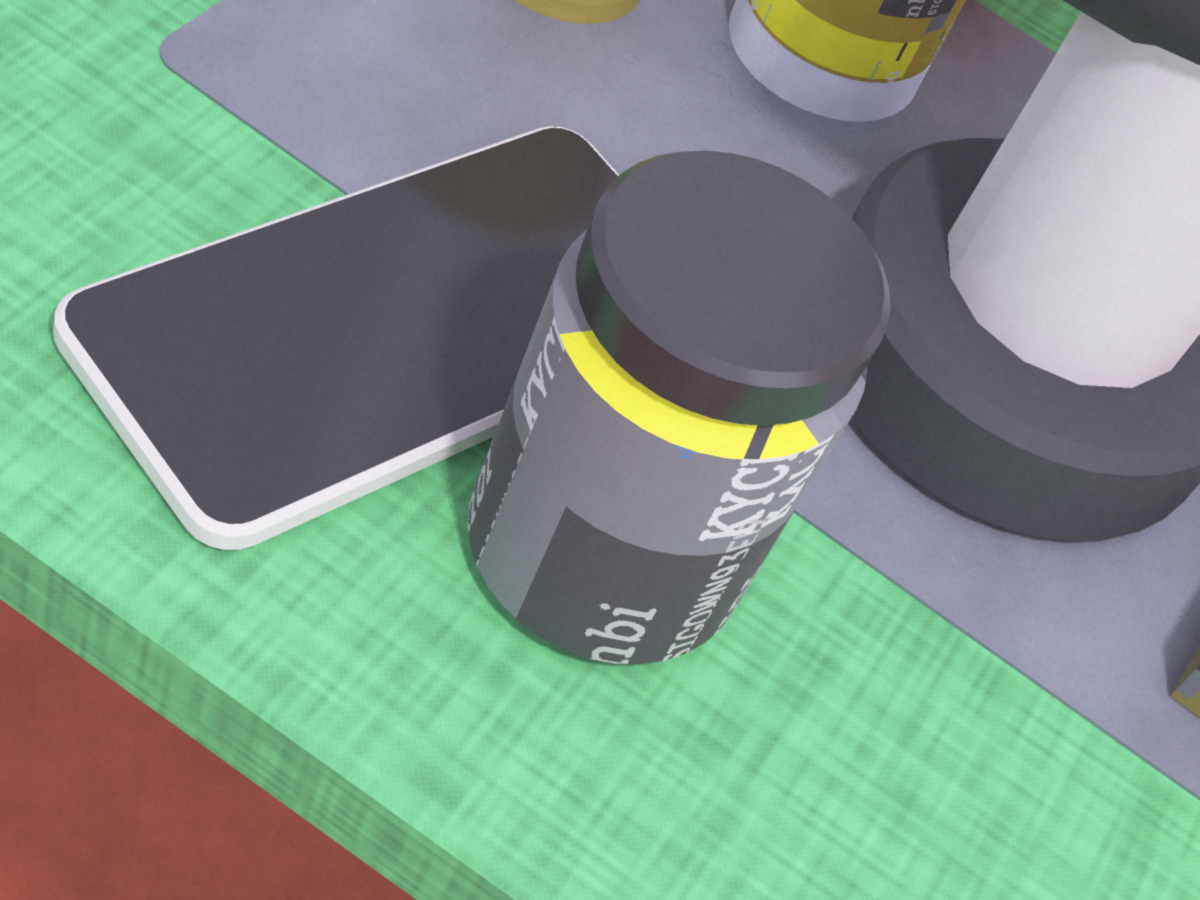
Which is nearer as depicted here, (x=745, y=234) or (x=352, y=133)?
(x=745, y=234)

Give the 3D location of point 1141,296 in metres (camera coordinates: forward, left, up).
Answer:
(0.435, -0.121, 0.034)

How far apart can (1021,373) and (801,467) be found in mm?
108

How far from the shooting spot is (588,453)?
0.37 metres

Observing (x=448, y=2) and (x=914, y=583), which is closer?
(x=914, y=583)

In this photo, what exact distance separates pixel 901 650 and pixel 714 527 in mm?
88

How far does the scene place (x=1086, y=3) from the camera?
39.8 cm

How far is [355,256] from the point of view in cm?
45.7

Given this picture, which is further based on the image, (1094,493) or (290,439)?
(1094,493)

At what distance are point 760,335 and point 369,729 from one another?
0.383 feet

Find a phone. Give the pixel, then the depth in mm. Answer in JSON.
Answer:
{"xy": [334, 336], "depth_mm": 441}

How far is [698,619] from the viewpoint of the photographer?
406mm

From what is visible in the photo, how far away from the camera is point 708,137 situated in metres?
0.53

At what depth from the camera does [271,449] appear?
417 mm

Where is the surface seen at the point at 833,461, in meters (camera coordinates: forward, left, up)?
(0.471, -0.056, -0.003)

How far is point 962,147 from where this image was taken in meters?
0.50

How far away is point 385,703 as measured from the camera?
398mm
